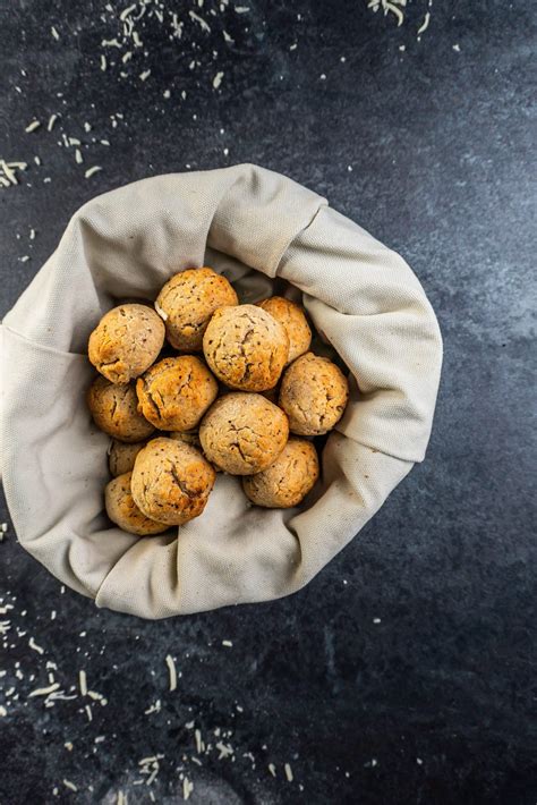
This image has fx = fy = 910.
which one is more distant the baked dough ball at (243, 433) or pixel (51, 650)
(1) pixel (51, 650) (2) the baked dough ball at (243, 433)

1

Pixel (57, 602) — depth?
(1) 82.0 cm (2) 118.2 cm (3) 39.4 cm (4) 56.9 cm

4

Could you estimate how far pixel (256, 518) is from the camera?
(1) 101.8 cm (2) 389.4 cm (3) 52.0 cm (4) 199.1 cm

3

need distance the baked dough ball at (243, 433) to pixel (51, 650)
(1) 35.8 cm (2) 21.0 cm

2

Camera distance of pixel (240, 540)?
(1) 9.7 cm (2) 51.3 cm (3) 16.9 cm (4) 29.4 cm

2

